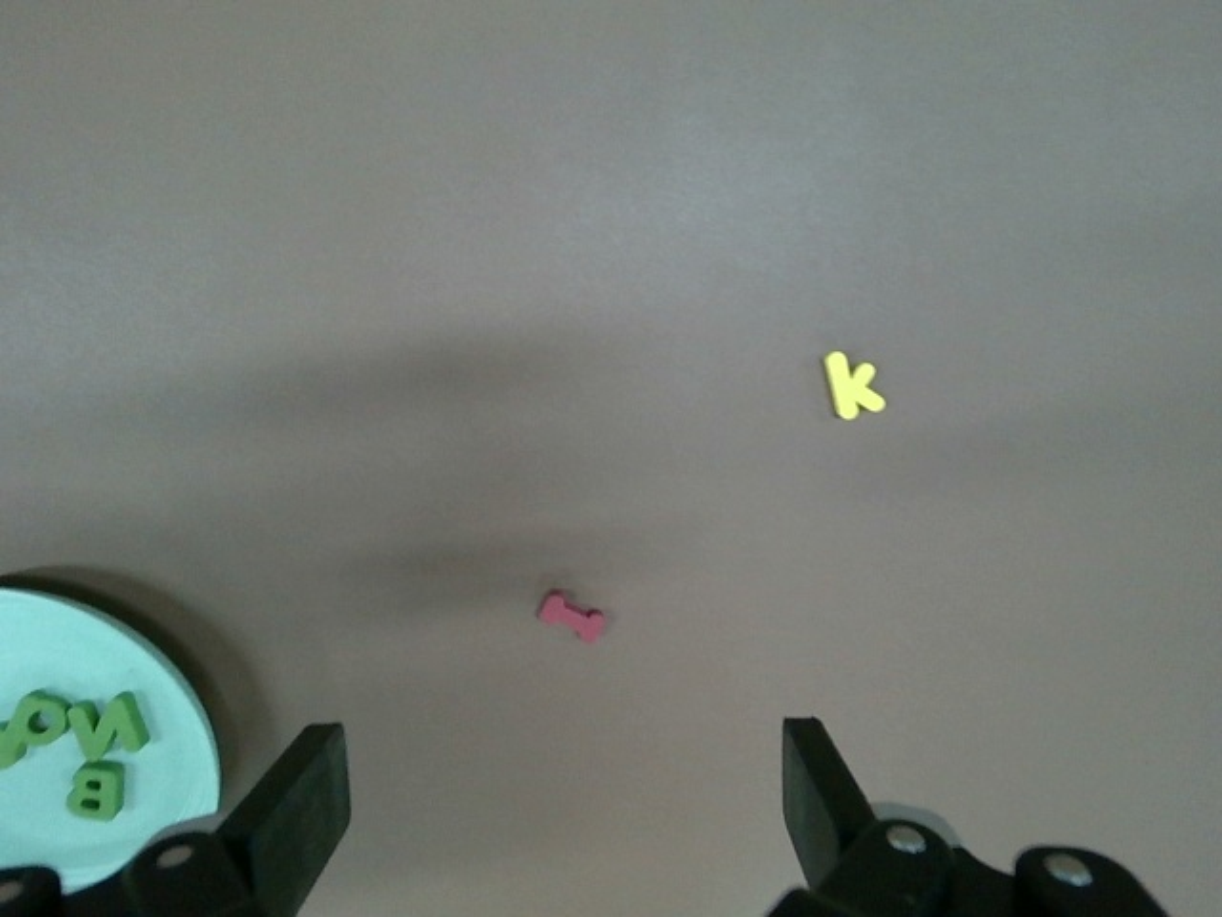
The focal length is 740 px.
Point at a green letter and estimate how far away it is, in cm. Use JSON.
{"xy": [121, 721], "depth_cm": 37.5}
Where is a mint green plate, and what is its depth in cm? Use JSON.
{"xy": [65, 650], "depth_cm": 37.1}
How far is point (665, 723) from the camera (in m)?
0.40
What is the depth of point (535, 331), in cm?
35.0
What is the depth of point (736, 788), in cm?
41.2
